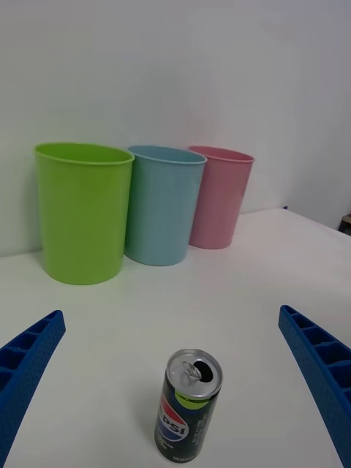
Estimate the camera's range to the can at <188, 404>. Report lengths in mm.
243
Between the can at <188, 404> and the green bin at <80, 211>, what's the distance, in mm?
321
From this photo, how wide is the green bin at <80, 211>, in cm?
14.5
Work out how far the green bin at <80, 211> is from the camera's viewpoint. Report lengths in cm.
45.4
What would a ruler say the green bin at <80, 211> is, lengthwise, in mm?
269
